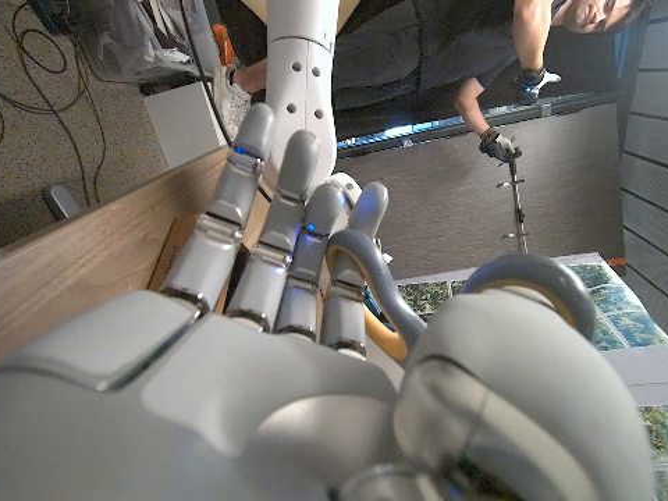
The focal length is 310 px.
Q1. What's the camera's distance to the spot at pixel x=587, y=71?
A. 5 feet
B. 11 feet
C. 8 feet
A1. A

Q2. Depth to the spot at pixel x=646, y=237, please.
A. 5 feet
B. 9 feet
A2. A

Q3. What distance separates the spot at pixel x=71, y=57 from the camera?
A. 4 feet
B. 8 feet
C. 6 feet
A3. A

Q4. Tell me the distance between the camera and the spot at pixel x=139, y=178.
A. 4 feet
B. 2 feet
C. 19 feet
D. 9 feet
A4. A

